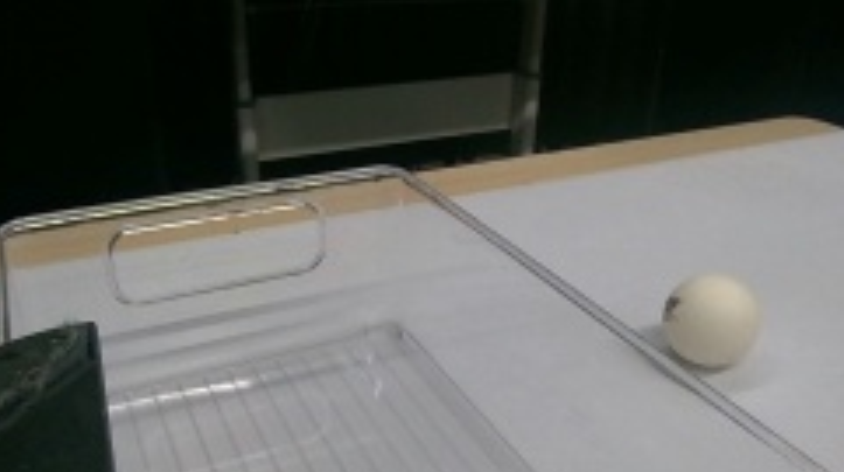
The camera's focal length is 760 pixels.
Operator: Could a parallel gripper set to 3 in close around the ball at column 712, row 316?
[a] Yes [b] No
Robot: [a]
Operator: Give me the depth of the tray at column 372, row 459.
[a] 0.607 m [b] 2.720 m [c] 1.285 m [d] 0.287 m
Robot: [d]
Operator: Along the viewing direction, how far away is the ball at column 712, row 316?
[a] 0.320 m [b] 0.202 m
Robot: [a]
